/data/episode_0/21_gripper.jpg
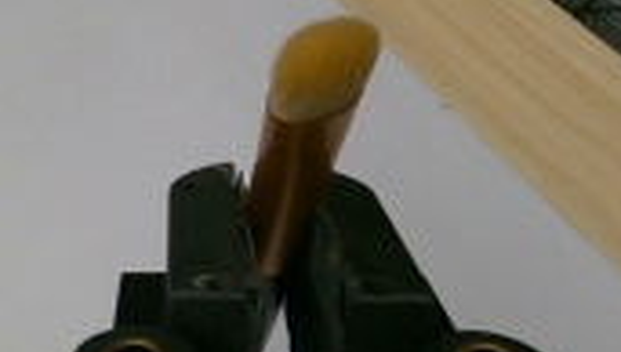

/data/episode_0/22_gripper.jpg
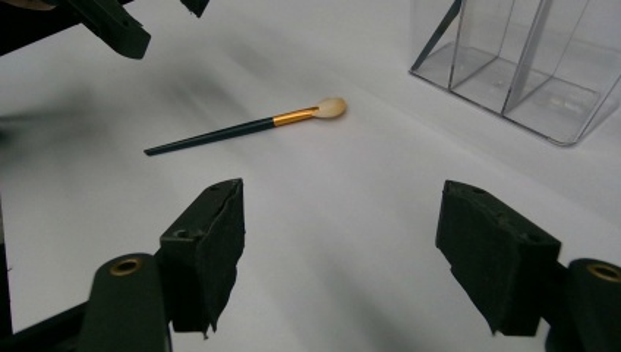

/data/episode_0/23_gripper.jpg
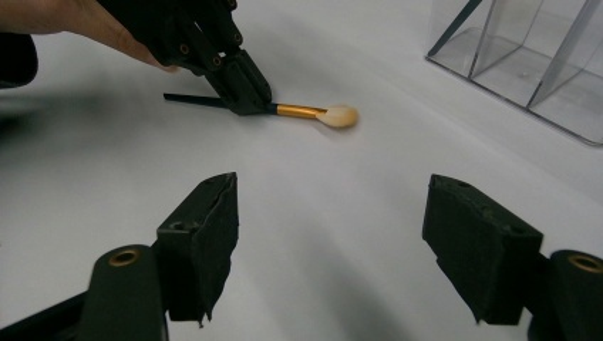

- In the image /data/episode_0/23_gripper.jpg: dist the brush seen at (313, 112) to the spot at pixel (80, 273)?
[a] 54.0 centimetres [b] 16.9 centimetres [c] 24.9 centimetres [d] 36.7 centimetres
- b
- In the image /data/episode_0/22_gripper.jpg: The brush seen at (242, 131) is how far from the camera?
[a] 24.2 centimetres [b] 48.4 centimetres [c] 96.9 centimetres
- a
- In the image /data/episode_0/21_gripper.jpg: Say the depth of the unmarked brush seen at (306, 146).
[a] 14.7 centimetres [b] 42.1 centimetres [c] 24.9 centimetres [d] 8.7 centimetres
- d
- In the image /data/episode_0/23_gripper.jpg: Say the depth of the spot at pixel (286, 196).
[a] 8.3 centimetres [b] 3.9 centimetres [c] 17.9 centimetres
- c
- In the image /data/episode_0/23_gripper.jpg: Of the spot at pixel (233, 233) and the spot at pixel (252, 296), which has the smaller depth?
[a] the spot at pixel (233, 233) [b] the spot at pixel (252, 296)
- a
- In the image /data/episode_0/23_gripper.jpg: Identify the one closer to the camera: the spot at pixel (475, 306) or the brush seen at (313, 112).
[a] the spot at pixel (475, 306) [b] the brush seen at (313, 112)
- a
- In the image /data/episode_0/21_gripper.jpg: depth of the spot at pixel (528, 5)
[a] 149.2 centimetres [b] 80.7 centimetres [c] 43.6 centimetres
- c
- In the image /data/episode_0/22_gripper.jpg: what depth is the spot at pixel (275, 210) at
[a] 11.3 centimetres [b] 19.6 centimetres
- b
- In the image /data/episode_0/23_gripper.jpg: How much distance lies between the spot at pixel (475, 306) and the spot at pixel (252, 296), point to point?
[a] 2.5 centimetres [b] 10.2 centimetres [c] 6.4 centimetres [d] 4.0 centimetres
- b
